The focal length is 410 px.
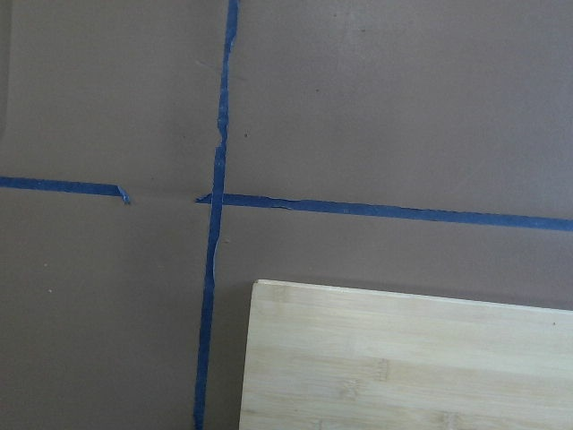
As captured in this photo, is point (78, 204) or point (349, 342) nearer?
point (349, 342)

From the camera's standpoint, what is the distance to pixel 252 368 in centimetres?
35.0

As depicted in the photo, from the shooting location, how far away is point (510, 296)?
14.17 inches

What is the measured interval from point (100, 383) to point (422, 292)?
299 millimetres

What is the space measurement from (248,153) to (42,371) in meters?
0.272

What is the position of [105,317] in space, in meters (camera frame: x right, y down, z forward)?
(-0.164, 0.094, 0.373)

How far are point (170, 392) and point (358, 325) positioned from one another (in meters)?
0.179

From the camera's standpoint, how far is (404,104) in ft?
1.192

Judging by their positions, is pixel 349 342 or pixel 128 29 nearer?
pixel 349 342

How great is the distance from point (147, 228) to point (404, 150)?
238 mm

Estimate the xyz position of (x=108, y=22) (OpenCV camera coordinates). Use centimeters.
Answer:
(-16.1, -17.2, 37.3)

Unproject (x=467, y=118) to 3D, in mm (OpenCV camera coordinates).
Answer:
(157, -83, 361)

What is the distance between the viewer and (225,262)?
1.210 ft

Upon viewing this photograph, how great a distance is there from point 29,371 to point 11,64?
0.917 ft

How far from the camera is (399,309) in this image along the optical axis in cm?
34.9

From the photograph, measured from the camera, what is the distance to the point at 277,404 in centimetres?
35.0

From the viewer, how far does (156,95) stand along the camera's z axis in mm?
371

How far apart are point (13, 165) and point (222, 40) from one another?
220 mm

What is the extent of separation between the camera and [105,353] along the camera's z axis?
373mm

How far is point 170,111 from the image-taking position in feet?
1.215
